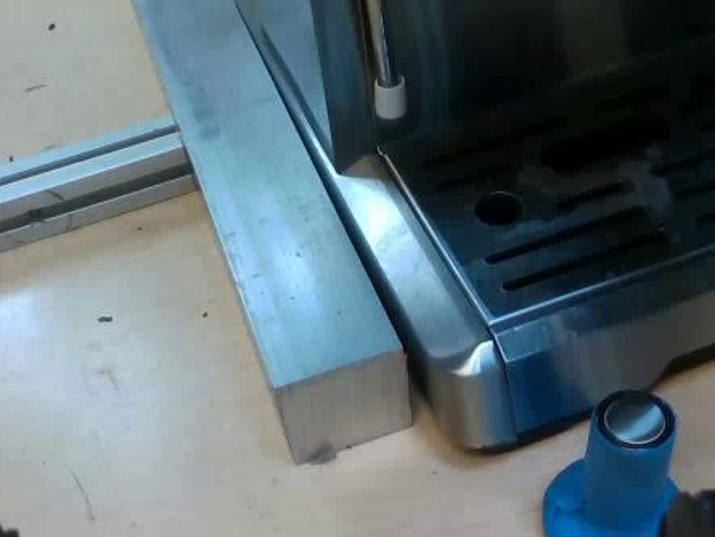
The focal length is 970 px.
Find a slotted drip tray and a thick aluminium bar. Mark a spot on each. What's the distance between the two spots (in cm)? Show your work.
Slotted drip tray: pixel (680, 155), depth ≈ 39.3 cm
Thick aluminium bar: pixel (330, 349), depth ≈ 36.1 cm
Gap across the image ≈ 16.1 cm
Depth gap = 39.3 − 36.1 = 3.2 cm
Straight-line distance = √(gap across the image² + depth gap²) = √(16.1² + 3.2²) = 16.4 cm
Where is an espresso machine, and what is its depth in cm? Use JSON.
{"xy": [564, 140], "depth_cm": 41.0}
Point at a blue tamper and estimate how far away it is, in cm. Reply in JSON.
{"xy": [604, 505], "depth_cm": 32.3}
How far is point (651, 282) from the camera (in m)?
0.356
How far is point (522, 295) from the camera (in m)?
0.357
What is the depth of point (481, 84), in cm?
42.0
